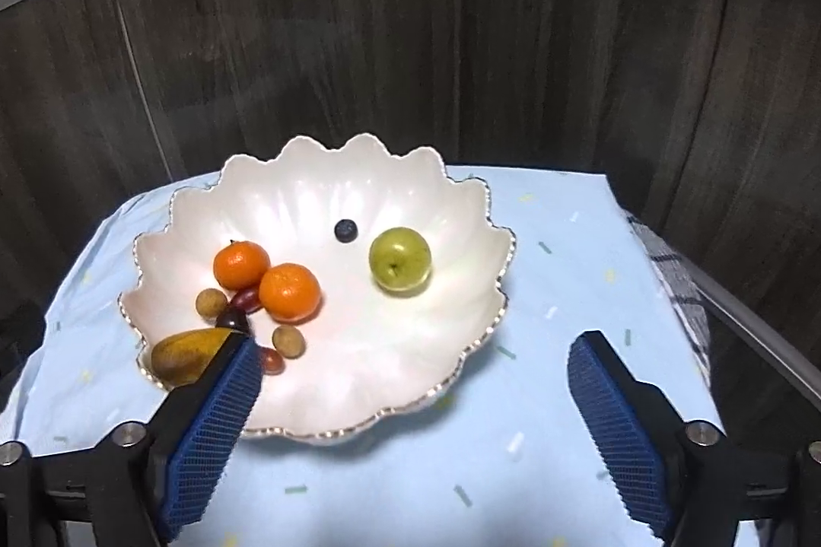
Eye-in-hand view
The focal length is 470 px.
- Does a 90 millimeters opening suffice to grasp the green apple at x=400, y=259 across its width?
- Yes.
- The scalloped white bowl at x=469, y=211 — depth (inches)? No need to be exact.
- 14 inches.
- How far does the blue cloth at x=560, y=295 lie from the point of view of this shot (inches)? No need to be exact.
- 14 inches.
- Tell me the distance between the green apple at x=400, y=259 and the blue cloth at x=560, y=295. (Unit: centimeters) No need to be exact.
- 13 centimeters.
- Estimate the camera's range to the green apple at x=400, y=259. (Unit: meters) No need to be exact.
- 0.34 meters.
